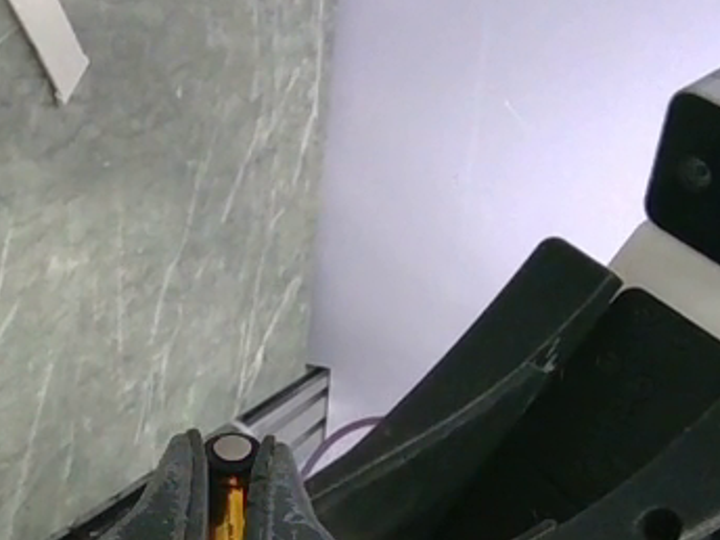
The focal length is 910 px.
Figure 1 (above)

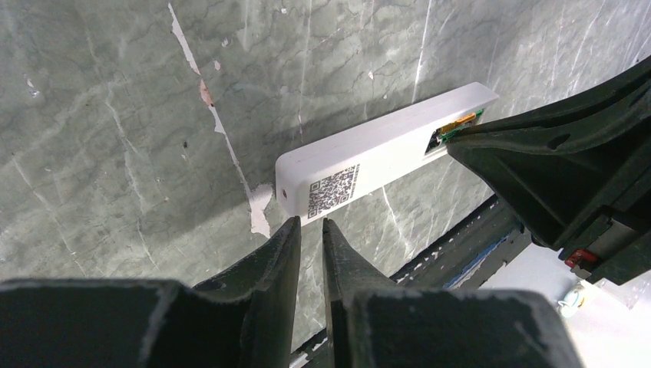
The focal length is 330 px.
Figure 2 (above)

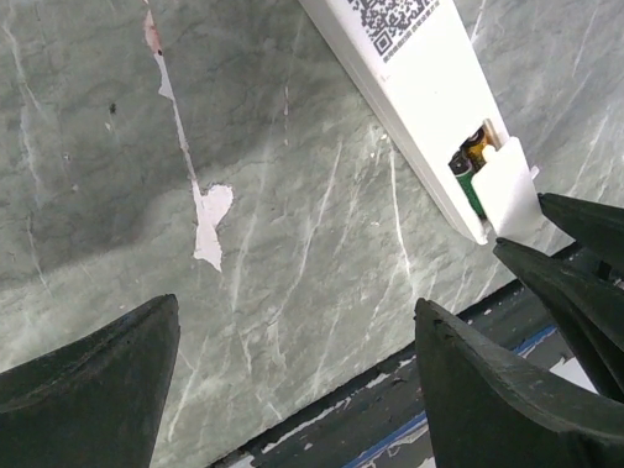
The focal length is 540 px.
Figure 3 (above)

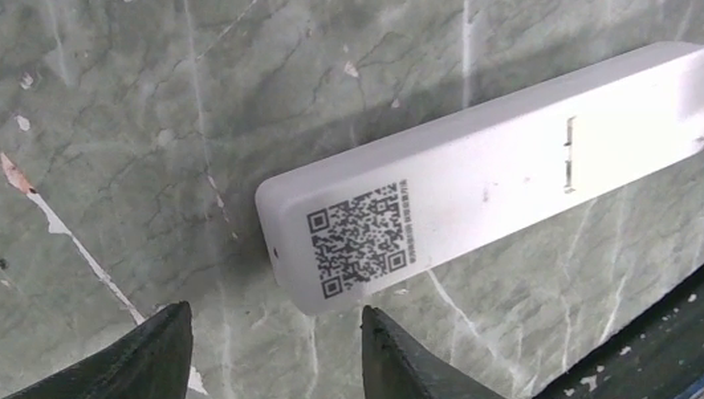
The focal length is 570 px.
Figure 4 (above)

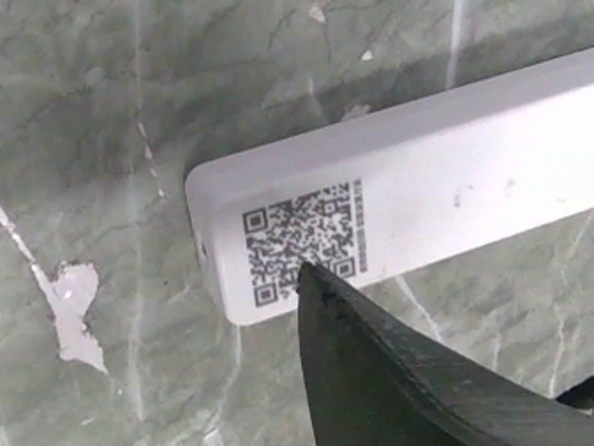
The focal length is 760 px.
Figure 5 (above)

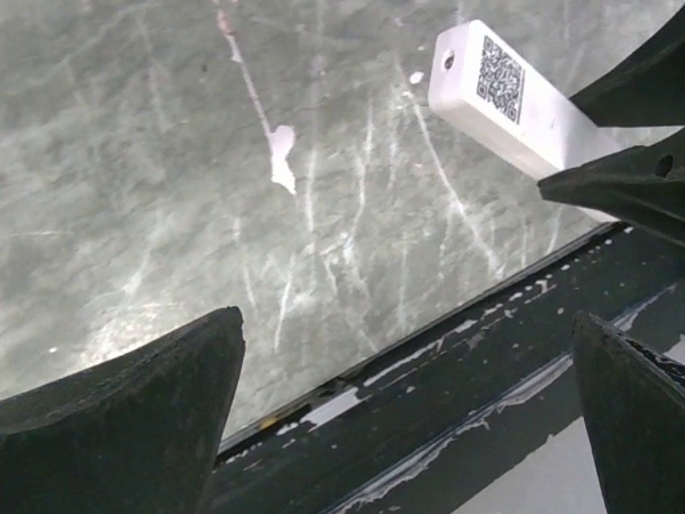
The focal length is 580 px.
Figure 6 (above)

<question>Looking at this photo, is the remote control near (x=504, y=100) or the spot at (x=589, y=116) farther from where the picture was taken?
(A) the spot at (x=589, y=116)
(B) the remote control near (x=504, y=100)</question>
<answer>A</answer>
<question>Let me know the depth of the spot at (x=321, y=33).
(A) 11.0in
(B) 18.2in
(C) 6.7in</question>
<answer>A</answer>
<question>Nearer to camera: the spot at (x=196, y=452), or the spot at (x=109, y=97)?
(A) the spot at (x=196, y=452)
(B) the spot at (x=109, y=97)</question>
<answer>A</answer>
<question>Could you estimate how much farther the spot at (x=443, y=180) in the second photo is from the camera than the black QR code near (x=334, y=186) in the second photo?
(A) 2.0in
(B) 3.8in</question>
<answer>B</answer>
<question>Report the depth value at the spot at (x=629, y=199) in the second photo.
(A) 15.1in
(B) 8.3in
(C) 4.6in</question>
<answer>C</answer>
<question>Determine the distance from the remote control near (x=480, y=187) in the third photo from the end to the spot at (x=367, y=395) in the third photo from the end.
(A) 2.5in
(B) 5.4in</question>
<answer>A</answer>
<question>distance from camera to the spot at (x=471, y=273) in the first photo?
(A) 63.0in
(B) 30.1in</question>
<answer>B</answer>
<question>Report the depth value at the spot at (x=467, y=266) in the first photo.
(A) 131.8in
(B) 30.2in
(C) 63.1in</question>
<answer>B</answer>
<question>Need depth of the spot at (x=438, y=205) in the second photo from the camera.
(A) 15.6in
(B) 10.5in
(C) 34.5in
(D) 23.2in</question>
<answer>B</answer>
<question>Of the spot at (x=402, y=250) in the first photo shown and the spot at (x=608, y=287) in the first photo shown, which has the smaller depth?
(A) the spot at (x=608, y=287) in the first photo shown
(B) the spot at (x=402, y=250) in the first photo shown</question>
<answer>A</answer>
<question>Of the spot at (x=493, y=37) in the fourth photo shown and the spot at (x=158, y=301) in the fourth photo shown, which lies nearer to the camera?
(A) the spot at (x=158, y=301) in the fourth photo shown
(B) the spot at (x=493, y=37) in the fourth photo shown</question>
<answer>A</answer>
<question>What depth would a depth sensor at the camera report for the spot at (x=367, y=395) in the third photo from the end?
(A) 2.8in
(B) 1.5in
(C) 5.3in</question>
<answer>C</answer>
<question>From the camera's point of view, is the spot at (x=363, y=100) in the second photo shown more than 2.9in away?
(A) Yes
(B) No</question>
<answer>A</answer>
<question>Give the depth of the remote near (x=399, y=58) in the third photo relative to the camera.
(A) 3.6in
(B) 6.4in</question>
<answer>B</answer>
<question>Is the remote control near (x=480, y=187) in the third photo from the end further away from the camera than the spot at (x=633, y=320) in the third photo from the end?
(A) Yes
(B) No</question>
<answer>B</answer>
